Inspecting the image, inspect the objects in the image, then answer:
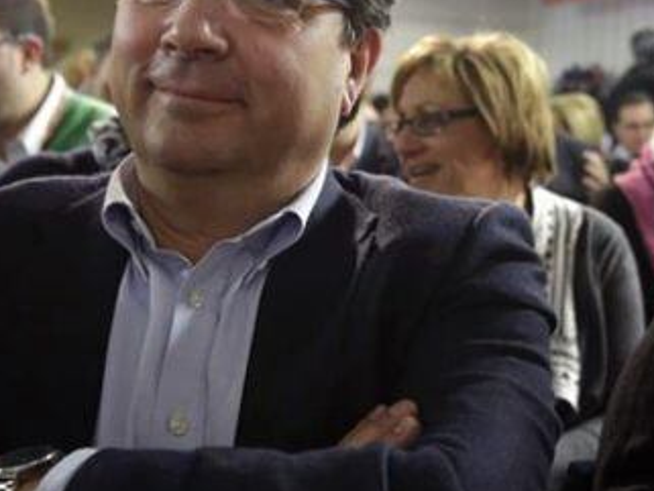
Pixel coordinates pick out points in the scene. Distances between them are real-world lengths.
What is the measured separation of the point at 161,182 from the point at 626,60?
10902mm

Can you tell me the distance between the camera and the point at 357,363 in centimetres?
127

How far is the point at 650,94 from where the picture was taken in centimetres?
757

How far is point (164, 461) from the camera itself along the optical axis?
44.3 inches

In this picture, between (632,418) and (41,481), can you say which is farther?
(632,418)

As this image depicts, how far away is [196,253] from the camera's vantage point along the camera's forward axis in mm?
1360

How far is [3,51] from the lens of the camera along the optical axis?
330cm

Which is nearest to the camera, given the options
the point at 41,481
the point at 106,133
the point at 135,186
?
the point at 41,481

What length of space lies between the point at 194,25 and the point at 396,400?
0.42 meters

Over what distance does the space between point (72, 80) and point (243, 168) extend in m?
7.55

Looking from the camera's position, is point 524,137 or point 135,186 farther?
point 524,137

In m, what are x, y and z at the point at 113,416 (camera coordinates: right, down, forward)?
(-0.21, 0.17, 1.30)

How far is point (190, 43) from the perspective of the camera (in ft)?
4.13

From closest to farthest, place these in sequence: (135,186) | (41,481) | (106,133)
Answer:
(41,481) < (135,186) < (106,133)

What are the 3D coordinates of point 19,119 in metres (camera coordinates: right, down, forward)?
(-0.77, -0.32, 3.32)

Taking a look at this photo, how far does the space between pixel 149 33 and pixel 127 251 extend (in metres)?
0.22

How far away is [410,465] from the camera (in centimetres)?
112

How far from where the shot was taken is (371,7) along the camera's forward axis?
136 cm

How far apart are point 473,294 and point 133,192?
15.1 inches

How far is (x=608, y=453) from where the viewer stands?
141cm

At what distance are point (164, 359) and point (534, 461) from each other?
0.38 m

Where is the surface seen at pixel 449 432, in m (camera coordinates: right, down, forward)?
(0.11, 0.18, 1.17)

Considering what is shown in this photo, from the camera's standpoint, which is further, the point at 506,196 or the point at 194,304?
the point at 506,196
